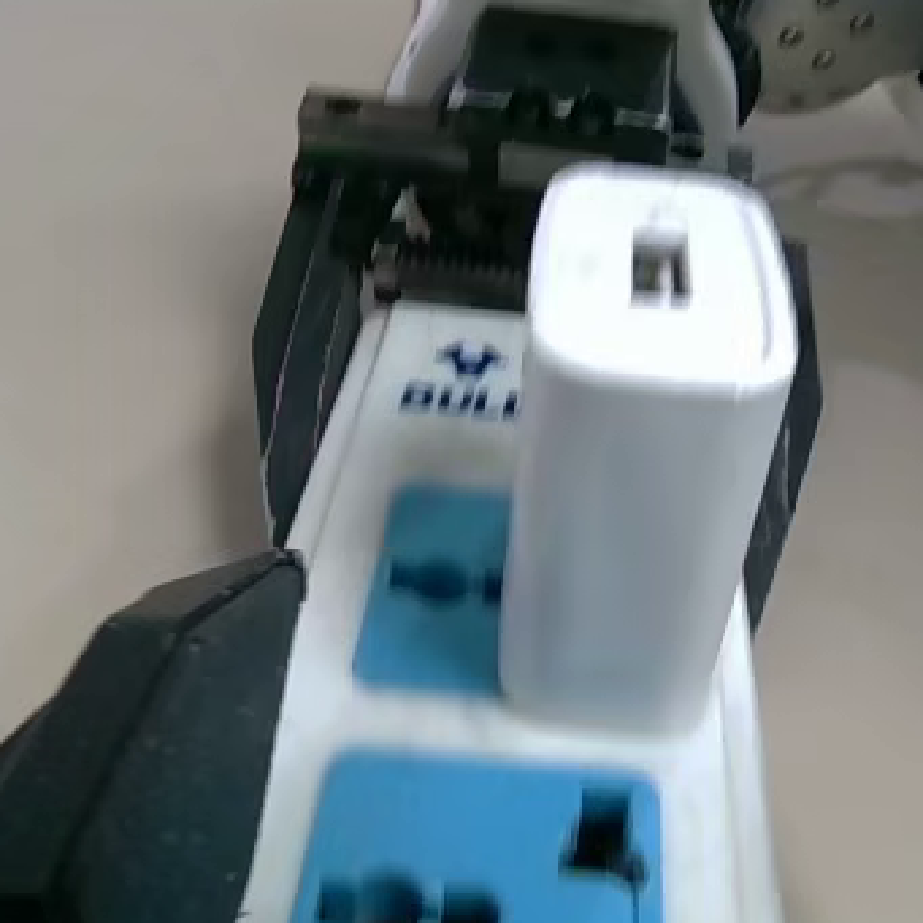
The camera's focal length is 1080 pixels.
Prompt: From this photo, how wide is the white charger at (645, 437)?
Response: about 2.3 cm

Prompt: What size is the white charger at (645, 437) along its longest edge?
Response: about 5.9 cm

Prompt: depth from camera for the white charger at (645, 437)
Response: about 9.4 cm

